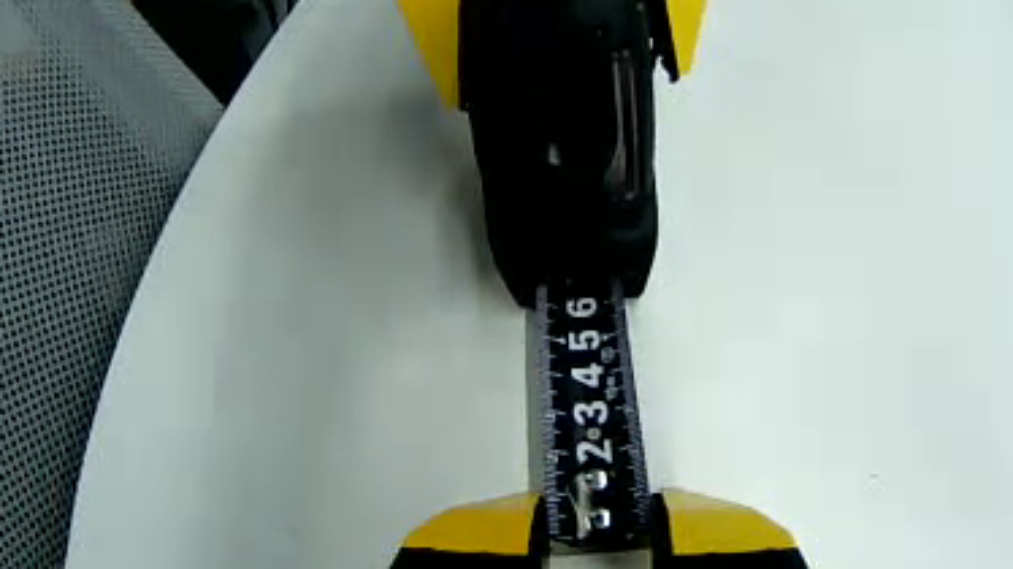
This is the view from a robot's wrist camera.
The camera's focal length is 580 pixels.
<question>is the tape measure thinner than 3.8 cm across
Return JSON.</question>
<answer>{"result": true}</answer>
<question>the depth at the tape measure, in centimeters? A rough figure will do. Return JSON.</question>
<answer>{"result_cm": 13}</answer>
